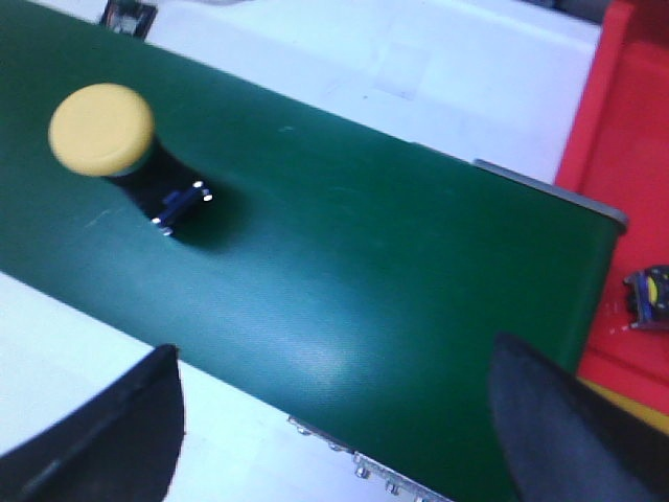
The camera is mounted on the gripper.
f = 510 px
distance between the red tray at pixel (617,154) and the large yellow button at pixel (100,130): 12.2in.
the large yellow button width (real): 1.2in.
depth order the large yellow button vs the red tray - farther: The red tray.
